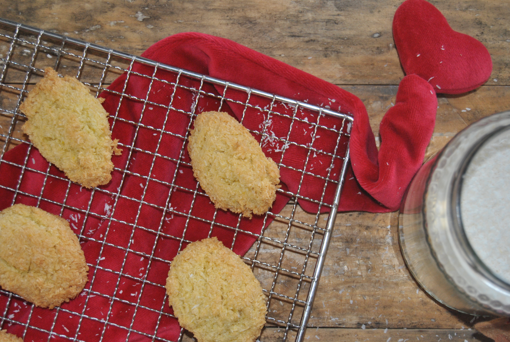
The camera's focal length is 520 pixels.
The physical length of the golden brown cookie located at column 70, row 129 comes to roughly 2.8 in.
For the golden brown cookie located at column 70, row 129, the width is 1.8 in.
